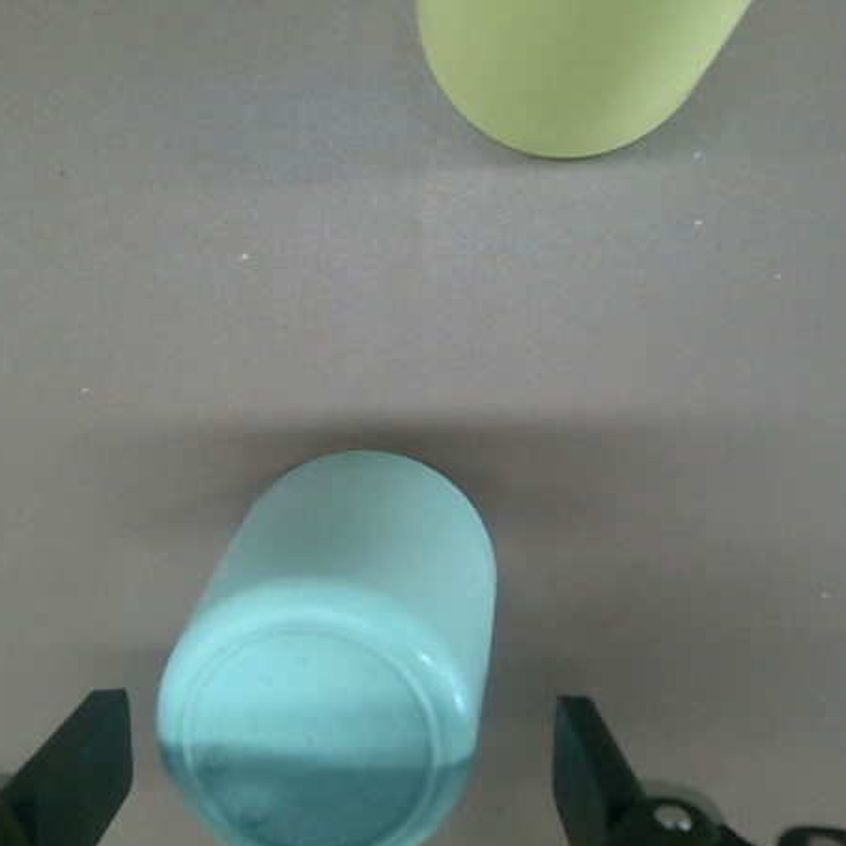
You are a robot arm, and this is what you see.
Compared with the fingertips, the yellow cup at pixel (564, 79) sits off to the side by 4.4cm right.
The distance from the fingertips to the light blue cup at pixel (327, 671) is 5.0cm.
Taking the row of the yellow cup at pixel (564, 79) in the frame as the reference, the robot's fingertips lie below it.
